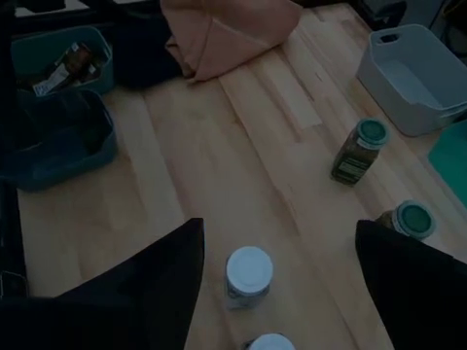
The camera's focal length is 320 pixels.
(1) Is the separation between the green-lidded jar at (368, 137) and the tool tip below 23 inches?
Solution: Yes
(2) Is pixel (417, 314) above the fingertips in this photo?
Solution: No.
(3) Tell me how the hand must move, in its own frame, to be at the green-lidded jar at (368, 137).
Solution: In the gripper frame, the offset from the fingertips to the green-lidded jar at (368, 137) is 5.3 inches to the right, 1.6 inches down and 11.9 inches forward.
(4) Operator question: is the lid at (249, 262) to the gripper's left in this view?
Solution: Yes
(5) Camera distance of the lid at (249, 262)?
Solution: In camera coordinates, the lid at (249, 262) has a depth of 12.1 inches.
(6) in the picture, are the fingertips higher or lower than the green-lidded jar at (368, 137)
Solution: The fingertips are lower in the picture.
